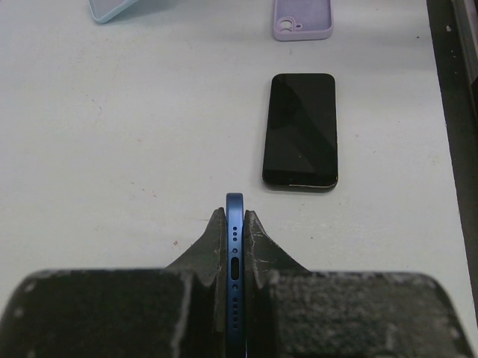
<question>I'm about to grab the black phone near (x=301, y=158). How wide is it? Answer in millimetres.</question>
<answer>70mm</answer>
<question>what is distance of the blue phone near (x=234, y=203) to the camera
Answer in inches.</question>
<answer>5.1in</answer>
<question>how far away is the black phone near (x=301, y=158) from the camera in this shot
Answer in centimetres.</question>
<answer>28.6cm</answer>
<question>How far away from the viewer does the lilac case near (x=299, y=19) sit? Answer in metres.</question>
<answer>0.380m</answer>
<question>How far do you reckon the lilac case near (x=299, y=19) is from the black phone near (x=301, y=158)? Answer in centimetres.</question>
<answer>21.4cm</answer>
